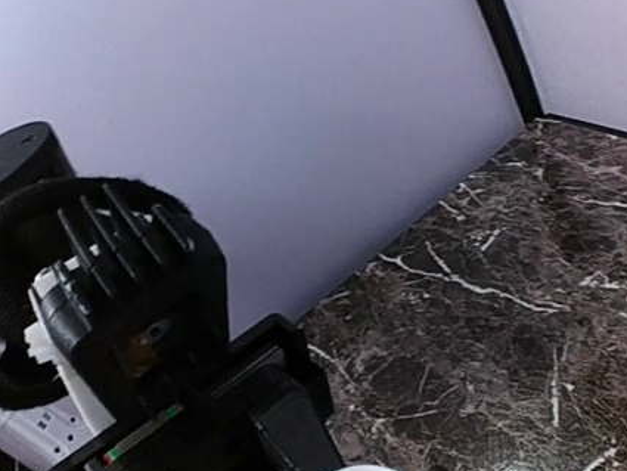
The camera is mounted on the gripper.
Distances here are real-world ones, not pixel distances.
A straight line from the spot at pixel (425, 464) to the spot at pixel (191, 406) would be 13.8 inches long.
The camera sees the spot at pixel (553, 11) at a depth of 23.7 inches.
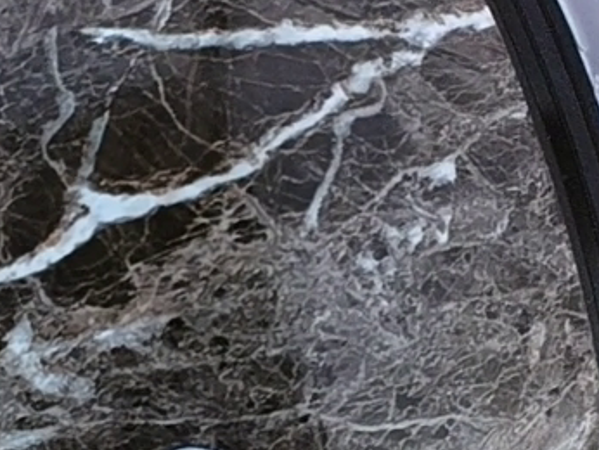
A straight line from the spot at pixel (515, 21) to the spot at pixel (184, 333) would be 5.4 inches long.
The camera sees the spot at pixel (515, 21) at a depth of 6.9 inches.
